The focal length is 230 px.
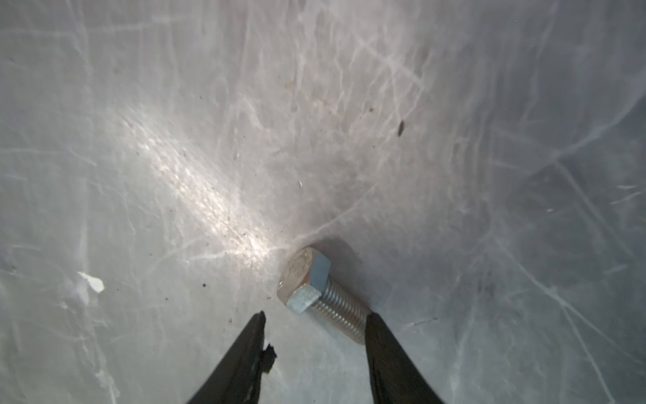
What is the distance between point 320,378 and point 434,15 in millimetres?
173

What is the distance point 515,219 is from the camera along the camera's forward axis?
0.105m

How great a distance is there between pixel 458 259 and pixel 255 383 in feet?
0.334

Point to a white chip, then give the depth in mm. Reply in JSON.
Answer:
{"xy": [93, 281], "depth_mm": 115}

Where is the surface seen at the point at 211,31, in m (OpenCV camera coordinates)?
(-0.040, -0.059, 0.087)

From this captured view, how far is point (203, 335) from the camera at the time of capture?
0.402 feet

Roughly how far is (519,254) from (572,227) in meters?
0.025

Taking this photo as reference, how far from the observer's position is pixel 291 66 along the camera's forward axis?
90 mm

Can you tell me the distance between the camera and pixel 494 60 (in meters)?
0.089

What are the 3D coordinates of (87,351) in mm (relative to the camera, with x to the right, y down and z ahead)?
(-127, 81, 126)

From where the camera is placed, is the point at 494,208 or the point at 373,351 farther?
the point at 494,208

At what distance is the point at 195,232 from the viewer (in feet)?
0.353

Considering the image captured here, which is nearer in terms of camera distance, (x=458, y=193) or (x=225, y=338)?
(x=458, y=193)

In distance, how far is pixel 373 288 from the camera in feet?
0.376

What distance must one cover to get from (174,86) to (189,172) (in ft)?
0.109

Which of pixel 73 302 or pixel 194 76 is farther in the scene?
pixel 73 302

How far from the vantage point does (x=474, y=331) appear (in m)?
0.121

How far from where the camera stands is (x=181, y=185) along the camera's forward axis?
0.334 ft
